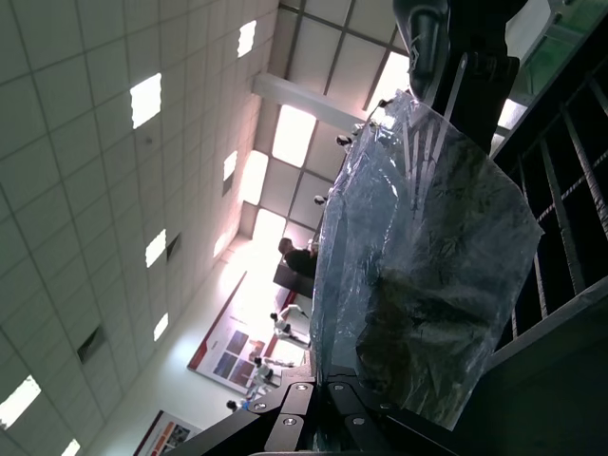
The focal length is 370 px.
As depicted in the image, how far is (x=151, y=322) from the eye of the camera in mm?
7290

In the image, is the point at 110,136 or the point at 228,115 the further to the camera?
the point at 228,115

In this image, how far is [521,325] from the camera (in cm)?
34.5

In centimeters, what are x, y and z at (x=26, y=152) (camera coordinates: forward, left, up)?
(324.3, 242.3, 65.1)

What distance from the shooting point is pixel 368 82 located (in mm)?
7704

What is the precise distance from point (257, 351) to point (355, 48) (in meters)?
6.699

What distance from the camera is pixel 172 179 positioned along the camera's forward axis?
233.45 inches

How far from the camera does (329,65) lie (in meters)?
7.727

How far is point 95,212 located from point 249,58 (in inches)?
162.02

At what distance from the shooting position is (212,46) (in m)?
5.469

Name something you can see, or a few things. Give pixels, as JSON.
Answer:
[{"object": "bag", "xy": [418, 324]}]

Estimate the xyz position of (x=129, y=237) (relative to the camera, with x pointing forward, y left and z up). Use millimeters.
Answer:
(5368, 2485, -153)

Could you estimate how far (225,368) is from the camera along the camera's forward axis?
800.0 centimetres

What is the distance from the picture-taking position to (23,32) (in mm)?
2829

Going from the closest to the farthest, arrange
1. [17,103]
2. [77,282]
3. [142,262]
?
[17,103], [77,282], [142,262]

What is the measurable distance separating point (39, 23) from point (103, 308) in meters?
3.872

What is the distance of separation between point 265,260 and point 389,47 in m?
5.584

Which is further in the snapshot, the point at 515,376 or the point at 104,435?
the point at 104,435
